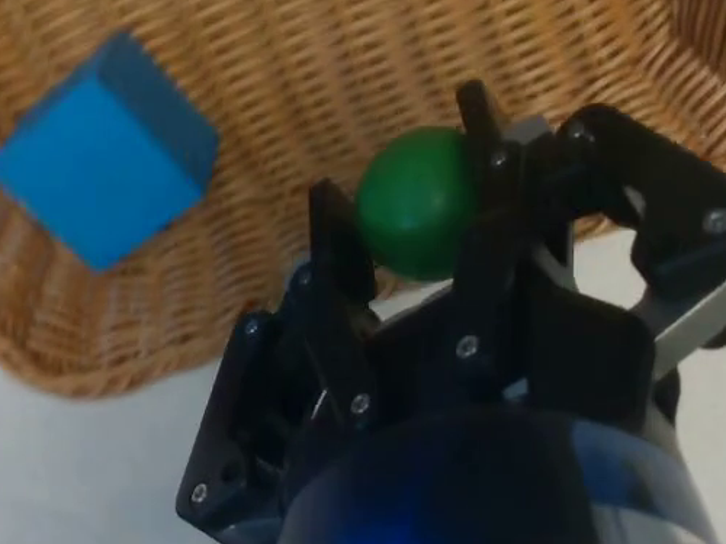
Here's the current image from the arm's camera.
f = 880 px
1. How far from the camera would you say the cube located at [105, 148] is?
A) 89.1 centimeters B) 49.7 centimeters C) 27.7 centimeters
C
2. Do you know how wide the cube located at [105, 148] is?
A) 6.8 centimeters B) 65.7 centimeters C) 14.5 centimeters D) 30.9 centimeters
A
